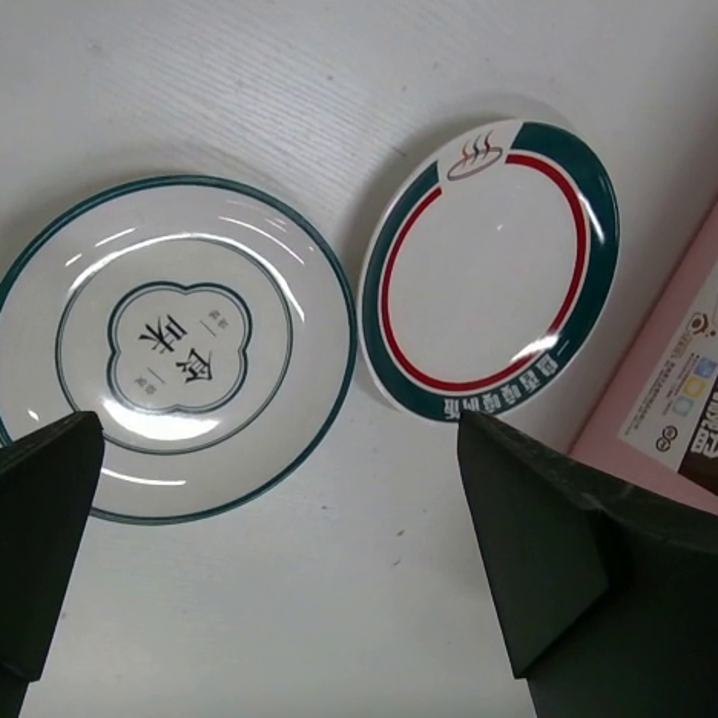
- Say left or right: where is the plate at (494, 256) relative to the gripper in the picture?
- Right
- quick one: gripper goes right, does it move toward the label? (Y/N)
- Y
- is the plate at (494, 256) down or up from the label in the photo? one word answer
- Up
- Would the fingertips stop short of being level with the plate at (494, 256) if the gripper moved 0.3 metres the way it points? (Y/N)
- N
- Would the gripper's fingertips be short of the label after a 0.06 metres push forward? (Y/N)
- Y
